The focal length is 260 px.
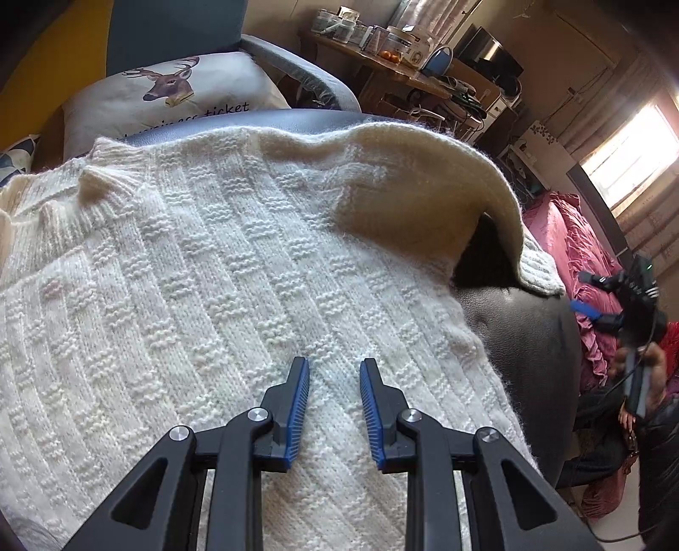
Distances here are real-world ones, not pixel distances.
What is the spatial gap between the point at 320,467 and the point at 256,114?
326 millimetres

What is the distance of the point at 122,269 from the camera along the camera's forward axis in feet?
0.355

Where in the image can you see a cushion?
(169, 91)

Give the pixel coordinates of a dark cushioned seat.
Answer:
(526,334)

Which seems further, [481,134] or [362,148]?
[481,134]

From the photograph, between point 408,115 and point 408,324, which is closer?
point 408,324

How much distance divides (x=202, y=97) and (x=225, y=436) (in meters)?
0.578

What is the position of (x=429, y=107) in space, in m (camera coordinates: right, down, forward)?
(0.459, -0.903, 0.961)

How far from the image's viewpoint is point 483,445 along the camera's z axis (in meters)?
0.061

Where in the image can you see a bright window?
[632,156]

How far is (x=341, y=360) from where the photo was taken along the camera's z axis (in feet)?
0.444

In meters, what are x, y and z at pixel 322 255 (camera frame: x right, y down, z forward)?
(-0.007, -0.024, 0.161)

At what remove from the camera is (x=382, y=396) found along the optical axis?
3.69 inches

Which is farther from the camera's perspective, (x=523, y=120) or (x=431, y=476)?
(x=523, y=120)

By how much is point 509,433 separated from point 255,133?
1.021ft

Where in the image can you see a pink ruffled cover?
(572, 254)

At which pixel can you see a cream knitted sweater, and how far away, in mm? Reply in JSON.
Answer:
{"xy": [203, 263], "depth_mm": 131}

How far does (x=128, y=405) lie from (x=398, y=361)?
147 millimetres

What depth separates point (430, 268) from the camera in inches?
7.59

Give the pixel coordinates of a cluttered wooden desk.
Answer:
(382, 63)

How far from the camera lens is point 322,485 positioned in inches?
3.94

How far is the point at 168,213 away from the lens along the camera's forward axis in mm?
132

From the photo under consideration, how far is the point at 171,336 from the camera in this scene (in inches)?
4.26
